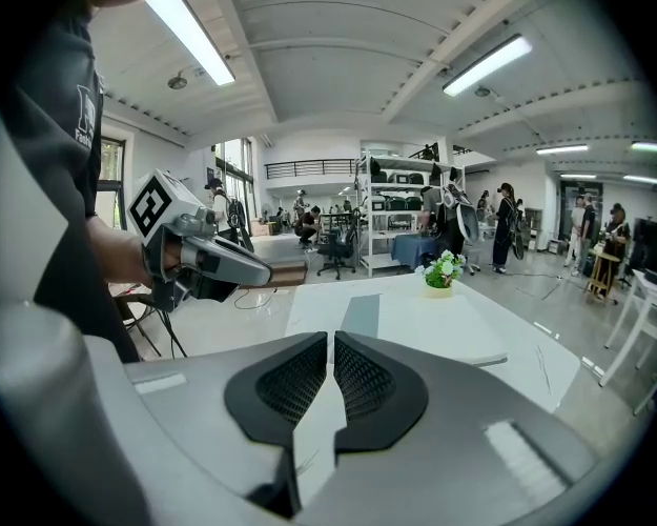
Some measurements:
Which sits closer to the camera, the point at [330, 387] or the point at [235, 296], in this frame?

point at [330, 387]

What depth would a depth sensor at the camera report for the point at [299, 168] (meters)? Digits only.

5.23

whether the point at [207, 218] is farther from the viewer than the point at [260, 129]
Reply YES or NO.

NO

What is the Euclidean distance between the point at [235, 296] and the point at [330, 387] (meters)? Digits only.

2.37

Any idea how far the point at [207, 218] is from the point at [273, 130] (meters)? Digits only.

3.14

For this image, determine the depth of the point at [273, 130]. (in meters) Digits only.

2.21

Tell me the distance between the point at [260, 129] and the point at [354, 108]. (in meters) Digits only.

1.68

